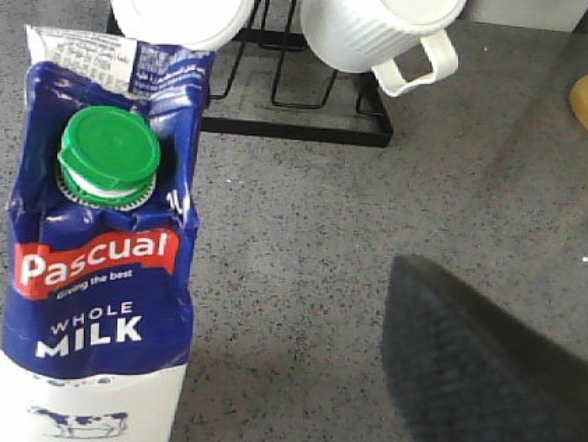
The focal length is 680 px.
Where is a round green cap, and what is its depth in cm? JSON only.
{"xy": [111, 151], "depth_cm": 20.6}
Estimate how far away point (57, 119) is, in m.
0.21
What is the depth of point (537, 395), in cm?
7.1
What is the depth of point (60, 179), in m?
0.21
